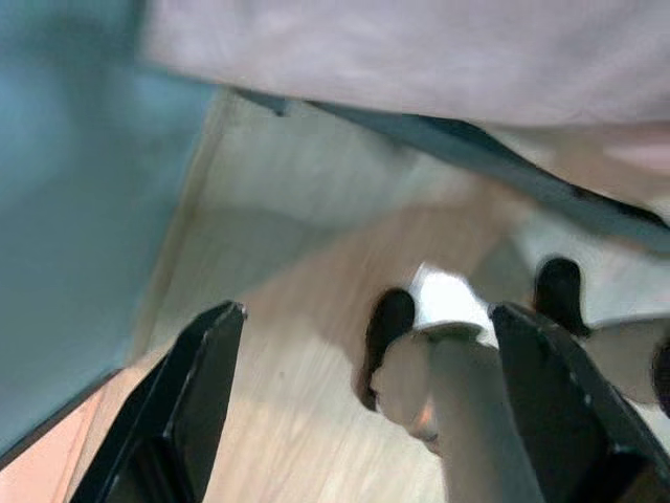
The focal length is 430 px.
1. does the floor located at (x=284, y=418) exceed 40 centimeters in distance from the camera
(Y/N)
Y
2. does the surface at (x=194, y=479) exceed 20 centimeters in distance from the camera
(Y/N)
N
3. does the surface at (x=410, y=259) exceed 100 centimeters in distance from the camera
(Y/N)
N
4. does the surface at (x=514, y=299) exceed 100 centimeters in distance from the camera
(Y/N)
N
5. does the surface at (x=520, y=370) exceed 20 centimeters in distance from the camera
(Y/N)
N
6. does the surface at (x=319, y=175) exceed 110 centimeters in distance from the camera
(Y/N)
N
